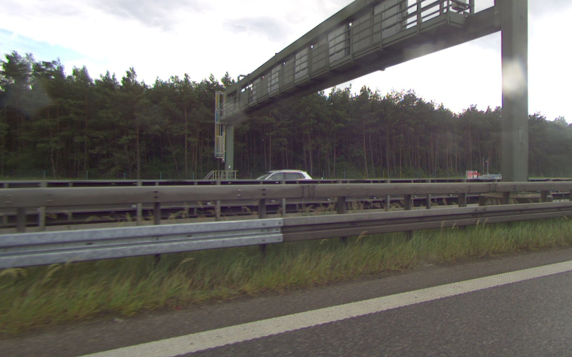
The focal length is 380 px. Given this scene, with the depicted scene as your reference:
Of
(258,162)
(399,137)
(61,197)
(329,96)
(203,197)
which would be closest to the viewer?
(61,197)

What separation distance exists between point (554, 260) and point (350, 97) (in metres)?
61.1

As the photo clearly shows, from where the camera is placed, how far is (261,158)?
65866 mm

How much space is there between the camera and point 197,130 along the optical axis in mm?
54651

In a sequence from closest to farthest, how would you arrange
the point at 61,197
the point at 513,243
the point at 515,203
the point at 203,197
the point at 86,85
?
the point at 61,197 < the point at 203,197 < the point at 513,243 < the point at 515,203 < the point at 86,85

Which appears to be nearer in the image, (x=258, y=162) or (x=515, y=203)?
(x=515, y=203)

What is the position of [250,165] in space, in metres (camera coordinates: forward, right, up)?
(57.92, -5.21, 1.91)

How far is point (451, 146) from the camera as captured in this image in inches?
2448

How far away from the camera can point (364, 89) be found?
5648 cm

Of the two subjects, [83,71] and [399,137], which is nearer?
[83,71]

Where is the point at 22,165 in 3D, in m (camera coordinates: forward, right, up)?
(45.95, -29.63, 1.54)

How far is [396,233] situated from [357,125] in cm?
5089

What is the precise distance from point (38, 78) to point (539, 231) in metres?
51.0

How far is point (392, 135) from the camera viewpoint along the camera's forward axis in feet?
187

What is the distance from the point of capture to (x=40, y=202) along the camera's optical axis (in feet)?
13.6

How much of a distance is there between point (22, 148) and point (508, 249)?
5368cm

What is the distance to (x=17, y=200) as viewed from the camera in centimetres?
405

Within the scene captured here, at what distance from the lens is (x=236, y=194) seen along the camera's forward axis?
4971mm

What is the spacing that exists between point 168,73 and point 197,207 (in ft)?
152

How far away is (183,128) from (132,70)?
8582mm

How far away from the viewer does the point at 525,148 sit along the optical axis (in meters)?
9.18

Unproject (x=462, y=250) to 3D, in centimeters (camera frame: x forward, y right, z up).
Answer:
(589, 282, -111)
